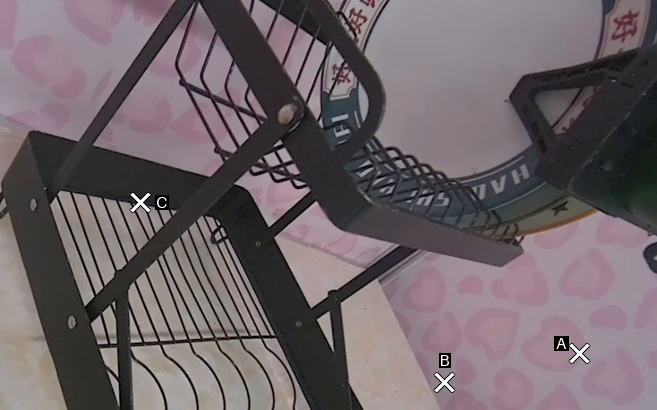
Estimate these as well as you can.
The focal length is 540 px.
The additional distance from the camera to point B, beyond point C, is 0.393 m.
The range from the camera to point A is 0.830 m.
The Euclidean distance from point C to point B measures 0.596 m.
